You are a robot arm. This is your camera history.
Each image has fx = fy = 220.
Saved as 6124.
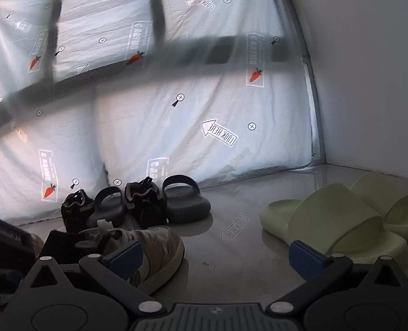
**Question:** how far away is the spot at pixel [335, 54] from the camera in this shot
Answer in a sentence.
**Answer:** In camera coordinates, the spot at pixel [335, 54] has a depth of 0.643 m.

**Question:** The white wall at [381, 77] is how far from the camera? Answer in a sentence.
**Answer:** Looking through the camera, the white wall at [381, 77] is about 0.471 m away.

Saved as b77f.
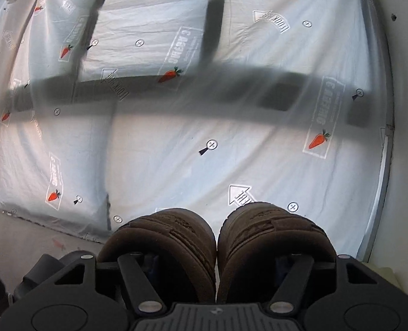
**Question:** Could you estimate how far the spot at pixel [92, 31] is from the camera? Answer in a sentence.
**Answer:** Seen from the camera, the spot at pixel [92, 31] lies at a depth of 0.642 m.

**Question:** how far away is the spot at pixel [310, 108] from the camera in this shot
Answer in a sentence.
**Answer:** Relative to the camera, the spot at pixel [310, 108] sits at a depth of 0.528 m.

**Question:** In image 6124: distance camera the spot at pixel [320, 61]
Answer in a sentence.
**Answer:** The distance from the camera to the spot at pixel [320, 61] is 0.748 m.

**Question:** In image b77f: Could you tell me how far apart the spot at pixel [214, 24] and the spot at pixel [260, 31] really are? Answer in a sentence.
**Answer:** Taking depth into account, the spot at pixel [214, 24] and the spot at pixel [260, 31] are 0.143 m apart.

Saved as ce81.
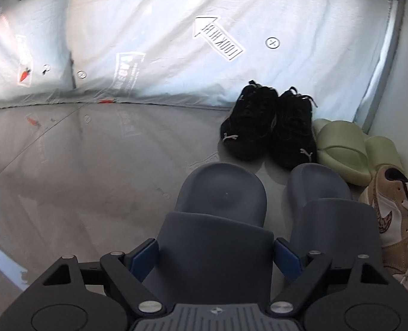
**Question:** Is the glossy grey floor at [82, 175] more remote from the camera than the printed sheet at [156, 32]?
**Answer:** No

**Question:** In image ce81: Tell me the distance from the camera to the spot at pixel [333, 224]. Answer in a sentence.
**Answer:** Relative to the camera, the spot at pixel [333, 224] sits at a depth of 0.173 m.

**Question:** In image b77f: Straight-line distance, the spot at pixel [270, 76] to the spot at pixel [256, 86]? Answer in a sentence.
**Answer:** As the crow flies, the spot at pixel [270, 76] to the spot at pixel [256, 86] is 0.053 m.

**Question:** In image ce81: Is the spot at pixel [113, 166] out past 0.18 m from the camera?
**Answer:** Yes

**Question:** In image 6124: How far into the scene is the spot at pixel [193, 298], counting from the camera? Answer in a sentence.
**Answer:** Along the camera's viewing axis, the spot at pixel [193, 298] is 0.202 m out.

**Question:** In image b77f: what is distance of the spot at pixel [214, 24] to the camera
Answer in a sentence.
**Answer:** The distance between the lens and the spot at pixel [214, 24] is 0.583 m.

